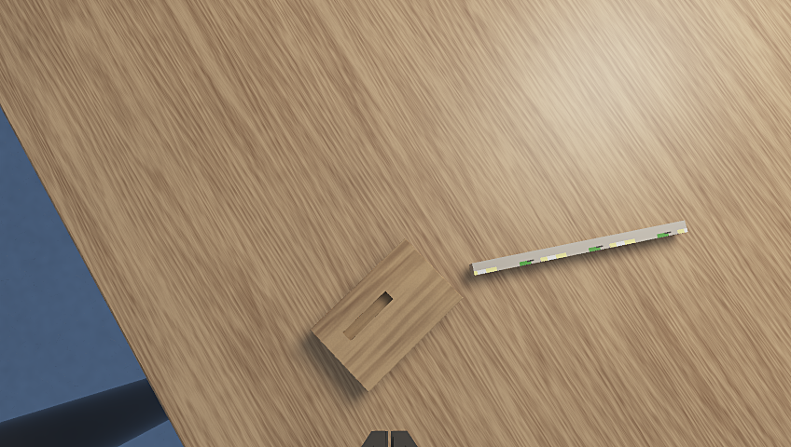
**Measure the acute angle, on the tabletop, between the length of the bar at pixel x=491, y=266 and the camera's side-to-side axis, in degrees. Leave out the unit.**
11

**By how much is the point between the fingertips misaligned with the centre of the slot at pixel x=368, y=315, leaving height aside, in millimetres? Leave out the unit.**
37

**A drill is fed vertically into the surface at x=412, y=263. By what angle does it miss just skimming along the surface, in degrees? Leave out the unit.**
90

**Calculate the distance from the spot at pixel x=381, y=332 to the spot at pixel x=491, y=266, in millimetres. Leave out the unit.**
89

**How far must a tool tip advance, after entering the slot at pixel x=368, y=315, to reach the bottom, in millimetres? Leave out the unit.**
7

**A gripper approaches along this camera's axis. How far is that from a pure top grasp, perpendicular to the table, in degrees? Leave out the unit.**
9

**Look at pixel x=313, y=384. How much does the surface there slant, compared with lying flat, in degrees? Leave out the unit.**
0

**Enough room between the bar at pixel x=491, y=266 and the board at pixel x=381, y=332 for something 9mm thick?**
yes

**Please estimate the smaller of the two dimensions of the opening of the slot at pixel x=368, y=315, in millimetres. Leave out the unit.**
8

